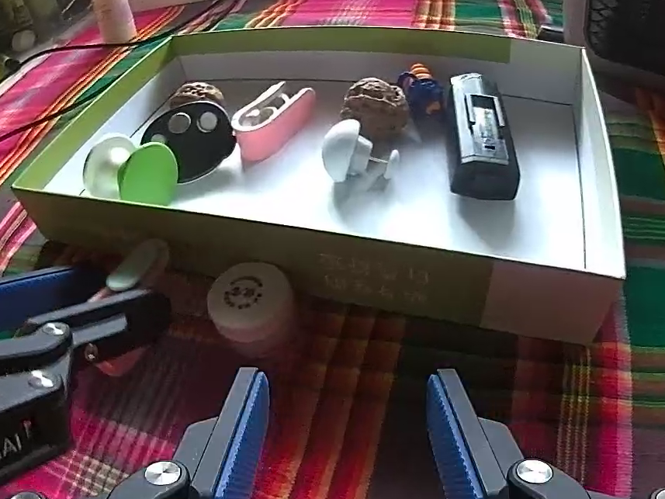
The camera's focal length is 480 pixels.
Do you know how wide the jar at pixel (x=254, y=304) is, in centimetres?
3.0

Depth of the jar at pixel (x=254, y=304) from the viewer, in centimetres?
14.3

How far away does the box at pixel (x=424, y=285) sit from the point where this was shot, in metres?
0.138

